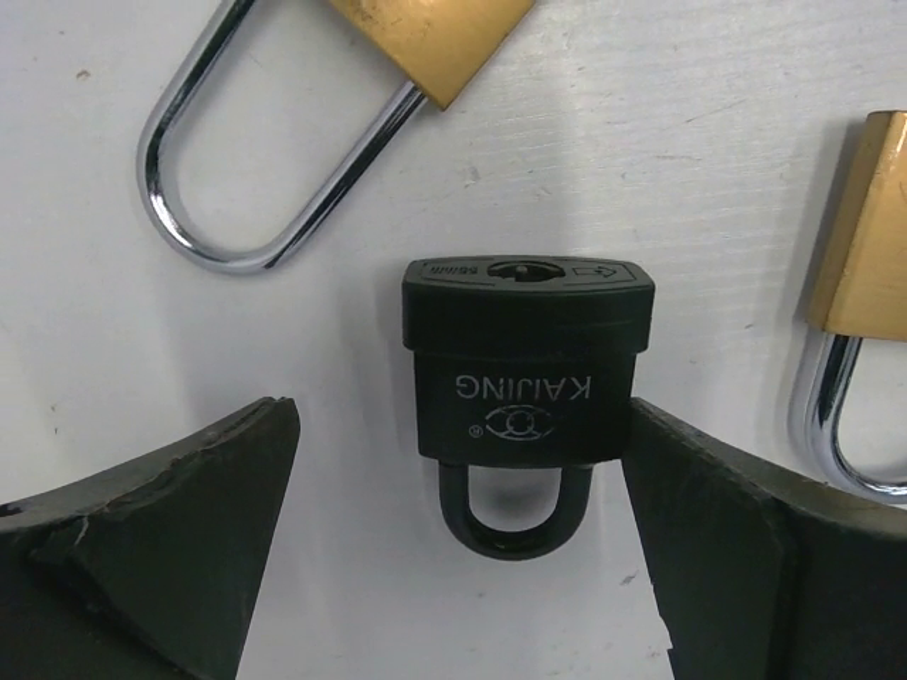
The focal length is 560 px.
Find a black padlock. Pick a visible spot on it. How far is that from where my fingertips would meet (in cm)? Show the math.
Where the fingertips would meet: at (454, 413), depth ≈ 14.9 cm
Black padlock: at (525, 343), depth ≈ 12.5 cm
Ahead = object depth - fingertip depth = 12.5 - 14.9 = -2.4 cm
Right of the fingertips ≈ 1.6 cm
Down from the fingertips ≈ -1.9 cm
Distance = √(ahead² + right² + down²) = √((-2.4)² + 1.6² + (-1.9)²) = 3.5 cm
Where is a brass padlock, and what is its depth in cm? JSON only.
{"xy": [860, 289], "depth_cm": 12.7}
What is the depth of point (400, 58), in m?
0.114
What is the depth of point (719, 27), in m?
0.122
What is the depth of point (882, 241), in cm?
12.3
